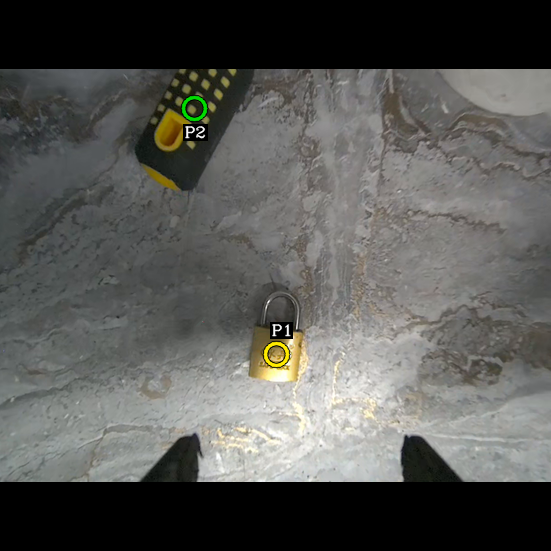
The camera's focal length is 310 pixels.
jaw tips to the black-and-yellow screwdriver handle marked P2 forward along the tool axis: 7.8 cm
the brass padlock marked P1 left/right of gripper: left
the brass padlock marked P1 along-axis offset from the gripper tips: 5.8 cm
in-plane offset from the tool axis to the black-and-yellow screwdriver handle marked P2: left: 4.1 cm; up: 9.1 cm
